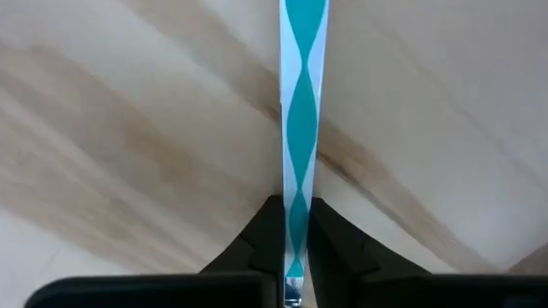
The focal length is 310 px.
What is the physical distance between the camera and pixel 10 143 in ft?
0.320

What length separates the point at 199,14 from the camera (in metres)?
0.082

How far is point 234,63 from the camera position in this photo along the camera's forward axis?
8.7 cm

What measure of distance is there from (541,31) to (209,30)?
87 millimetres

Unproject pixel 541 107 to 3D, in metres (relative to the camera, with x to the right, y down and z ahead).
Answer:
(0.076, -0.013, 0.089)

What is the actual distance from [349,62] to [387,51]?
0.010 meters

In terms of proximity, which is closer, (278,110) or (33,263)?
(278,110)

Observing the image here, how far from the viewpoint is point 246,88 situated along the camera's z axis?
9.0cm

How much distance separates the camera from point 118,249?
0.371 feet

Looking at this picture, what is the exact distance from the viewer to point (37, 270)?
0.118m

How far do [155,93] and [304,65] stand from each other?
0.145 feet

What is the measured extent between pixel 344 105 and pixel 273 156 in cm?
2.6

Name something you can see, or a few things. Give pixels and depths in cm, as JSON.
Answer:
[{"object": "teal-handled spoon", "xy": [298, 97], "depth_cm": 8.2}]

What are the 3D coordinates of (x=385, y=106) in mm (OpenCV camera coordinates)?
(32, -14, 90)

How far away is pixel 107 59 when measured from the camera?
87mm

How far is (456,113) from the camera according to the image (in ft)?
0.298

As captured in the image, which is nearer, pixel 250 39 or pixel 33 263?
pixel 250 39

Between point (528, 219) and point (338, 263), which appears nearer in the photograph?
point (338, 263)
